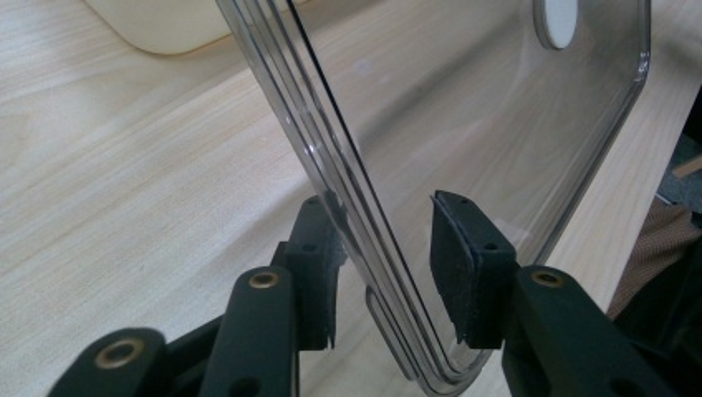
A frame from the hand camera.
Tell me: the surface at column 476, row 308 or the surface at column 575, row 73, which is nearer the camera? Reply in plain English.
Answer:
The surface at column 476, row 308 sits closer.
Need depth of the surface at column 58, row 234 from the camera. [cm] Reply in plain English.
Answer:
14.3 cm from the camera.
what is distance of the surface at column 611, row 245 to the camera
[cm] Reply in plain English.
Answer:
The camera is 19.5 cm from the surface at column 611, row 245.
